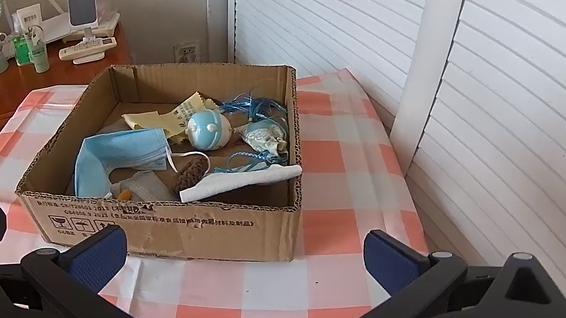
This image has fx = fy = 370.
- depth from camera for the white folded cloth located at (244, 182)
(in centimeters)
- 28.3 centimeters
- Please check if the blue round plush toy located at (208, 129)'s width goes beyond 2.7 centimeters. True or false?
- true
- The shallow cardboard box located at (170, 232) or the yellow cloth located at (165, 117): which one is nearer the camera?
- the shallow cardboard box
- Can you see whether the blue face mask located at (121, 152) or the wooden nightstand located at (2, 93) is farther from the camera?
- the wooden nightstand
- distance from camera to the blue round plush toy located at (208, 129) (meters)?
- 0.395 meters
